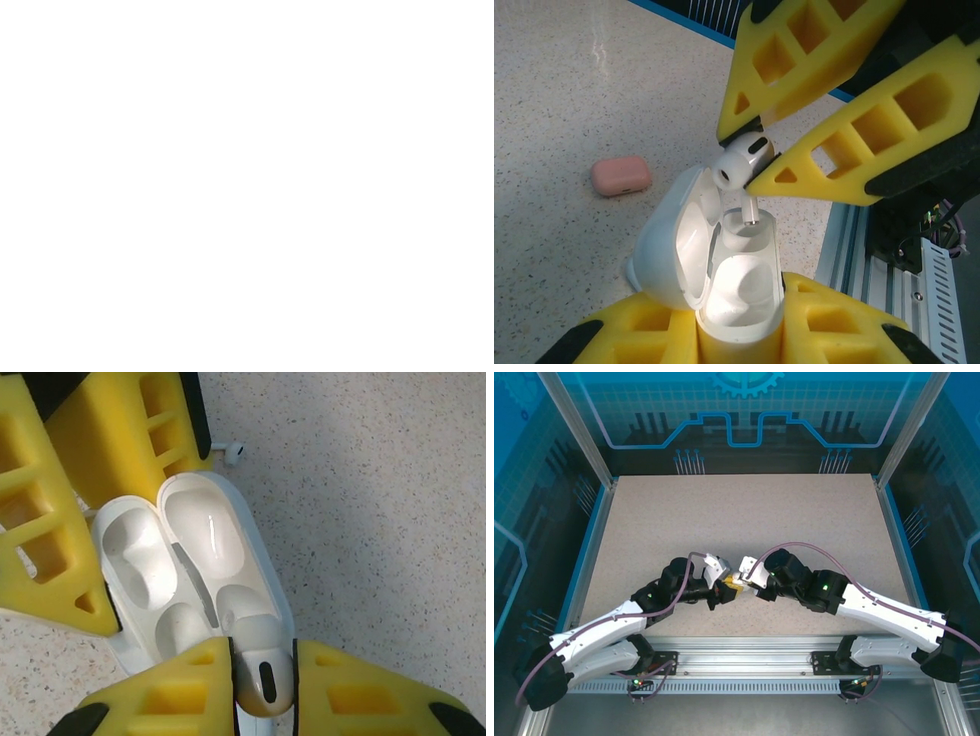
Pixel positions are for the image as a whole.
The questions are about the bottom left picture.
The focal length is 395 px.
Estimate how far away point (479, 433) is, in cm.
48.4
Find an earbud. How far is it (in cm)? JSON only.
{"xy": [261, 680], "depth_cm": 8.3}
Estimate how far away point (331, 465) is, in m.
0.389
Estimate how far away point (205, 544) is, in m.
0.101
